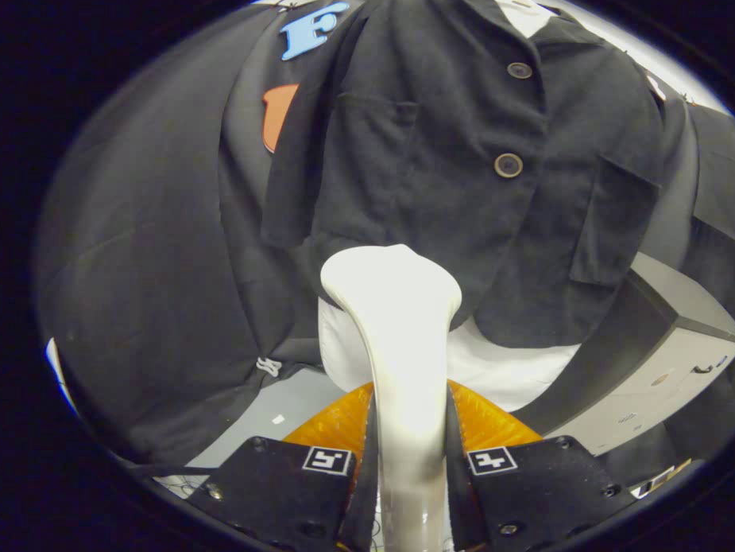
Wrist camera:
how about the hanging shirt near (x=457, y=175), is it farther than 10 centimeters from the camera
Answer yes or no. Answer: yes
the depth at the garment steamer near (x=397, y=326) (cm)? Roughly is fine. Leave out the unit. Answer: 13
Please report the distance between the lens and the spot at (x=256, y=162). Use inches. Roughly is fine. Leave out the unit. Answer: 27
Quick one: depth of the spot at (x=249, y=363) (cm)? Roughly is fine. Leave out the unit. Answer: 123
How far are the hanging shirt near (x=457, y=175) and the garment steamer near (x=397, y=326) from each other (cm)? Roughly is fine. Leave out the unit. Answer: 16
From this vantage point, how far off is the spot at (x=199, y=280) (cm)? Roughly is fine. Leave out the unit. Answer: 82
